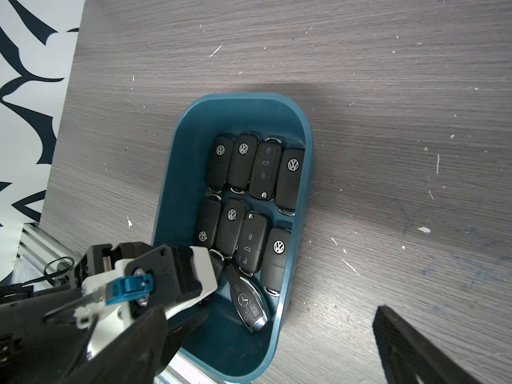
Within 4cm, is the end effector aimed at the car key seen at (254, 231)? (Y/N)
N
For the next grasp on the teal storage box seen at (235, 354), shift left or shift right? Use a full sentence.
To line up with the teal storage box seen at (235, 354), the gripper must shift left.
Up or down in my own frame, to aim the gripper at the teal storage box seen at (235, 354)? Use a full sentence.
In the gripper's frame, the vertical direction toward the teal storage box seen at (235, 354) is down.
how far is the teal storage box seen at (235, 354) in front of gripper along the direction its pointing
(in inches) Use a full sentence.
Only counting the approach direction, the teal storage box seen at (235, 354) is forward of the fingertip plane by 2in.
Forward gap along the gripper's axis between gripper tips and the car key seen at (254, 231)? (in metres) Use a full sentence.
Looking down the gripper's axis, the fingertips are behind the car key seen at (254, 231) by 0.14m.
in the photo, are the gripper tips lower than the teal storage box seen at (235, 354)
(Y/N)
N.
